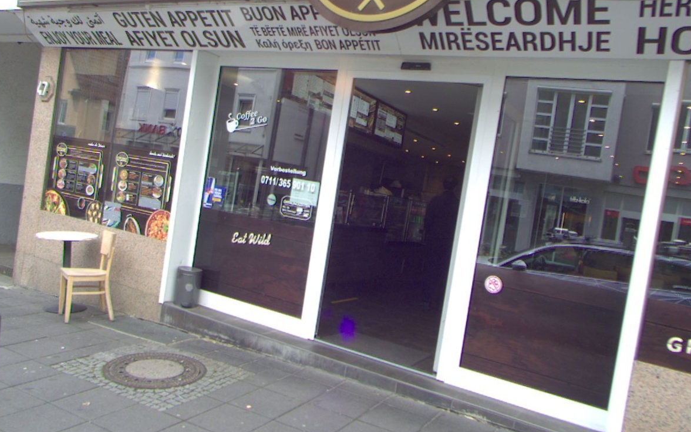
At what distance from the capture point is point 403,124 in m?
8.40

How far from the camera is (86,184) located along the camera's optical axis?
6.34 metres

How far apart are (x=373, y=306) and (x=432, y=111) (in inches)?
104

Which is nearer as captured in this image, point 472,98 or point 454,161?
point 472,98

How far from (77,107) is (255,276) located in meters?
3.31

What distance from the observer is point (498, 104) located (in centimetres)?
454

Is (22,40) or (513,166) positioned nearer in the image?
(513,166)

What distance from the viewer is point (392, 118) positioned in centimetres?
808

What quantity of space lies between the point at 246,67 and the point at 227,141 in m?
0.80

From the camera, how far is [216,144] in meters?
5.97

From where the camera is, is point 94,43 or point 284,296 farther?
point 94,43

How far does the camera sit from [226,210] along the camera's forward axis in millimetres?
6048

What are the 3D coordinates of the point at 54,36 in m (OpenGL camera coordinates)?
(-3.31, 1.97, -6.47)

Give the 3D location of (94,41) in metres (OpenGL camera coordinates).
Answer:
(-2.73, 1.82, -6.22)

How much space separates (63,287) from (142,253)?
82 centimetres

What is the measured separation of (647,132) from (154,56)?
5818 mm

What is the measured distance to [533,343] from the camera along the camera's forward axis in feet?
14.2

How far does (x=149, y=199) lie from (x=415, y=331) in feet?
10.3

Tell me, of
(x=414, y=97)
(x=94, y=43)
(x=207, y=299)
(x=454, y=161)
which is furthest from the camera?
(x=454, y=161)

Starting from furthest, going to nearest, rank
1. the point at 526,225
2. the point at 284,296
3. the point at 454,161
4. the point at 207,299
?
the point at 454,161 → the point at 526,225 → the point at 207,299 → the point at 284,296

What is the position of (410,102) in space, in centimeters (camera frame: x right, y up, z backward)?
(83, 141, -749)

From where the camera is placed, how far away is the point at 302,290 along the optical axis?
5.29 m

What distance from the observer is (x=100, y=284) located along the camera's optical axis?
595 centimetres
